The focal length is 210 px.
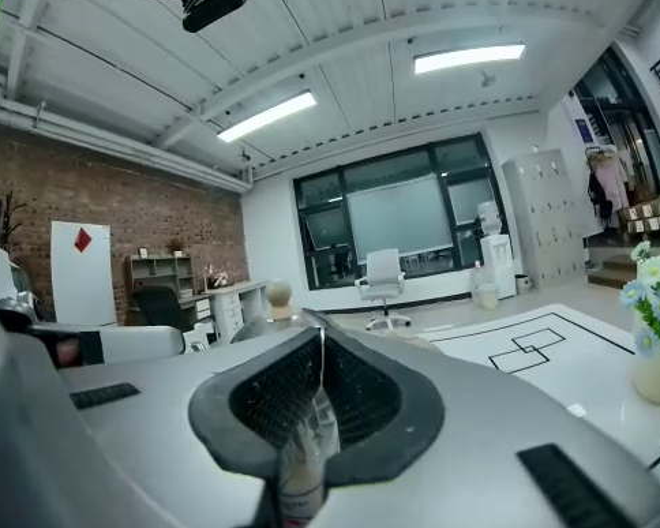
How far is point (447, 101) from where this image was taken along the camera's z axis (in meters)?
2.22

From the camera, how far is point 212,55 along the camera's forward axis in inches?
42.55

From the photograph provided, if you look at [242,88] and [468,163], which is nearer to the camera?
[242,88]

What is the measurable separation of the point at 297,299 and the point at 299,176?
7.449 ft

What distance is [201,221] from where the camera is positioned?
2.84 metres

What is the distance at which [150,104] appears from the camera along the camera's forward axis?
53.93 inches

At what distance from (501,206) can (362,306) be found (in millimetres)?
2760

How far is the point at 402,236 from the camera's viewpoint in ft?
10.72

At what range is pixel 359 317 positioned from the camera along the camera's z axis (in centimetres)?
316.8

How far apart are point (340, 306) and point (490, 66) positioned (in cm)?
401.4

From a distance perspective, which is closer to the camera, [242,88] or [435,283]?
[242,88]

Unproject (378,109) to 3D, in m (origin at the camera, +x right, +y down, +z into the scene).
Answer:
(0.693, -2.089, 2.348)

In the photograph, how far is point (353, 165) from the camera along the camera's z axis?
3.40 m

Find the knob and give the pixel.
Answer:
(281, 294)

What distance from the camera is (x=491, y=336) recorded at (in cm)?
39.4

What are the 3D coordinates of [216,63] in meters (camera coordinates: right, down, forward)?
(-1.025, -1.748, 1.184)

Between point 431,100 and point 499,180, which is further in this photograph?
point 499,180

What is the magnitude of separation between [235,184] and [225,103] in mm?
1844
